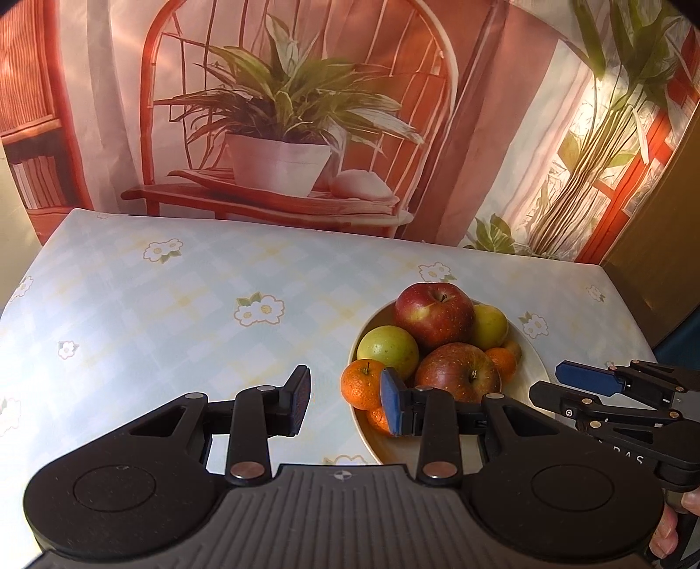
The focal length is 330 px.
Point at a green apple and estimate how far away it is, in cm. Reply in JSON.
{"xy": [392, 346], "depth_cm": 23.5}
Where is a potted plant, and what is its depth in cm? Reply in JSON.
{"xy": [283, 113], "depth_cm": 35.8}
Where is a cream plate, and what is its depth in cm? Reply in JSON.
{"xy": [387, 449], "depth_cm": 22.1}
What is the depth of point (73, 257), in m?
0.286
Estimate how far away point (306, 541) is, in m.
0.042
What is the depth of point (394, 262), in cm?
37.1
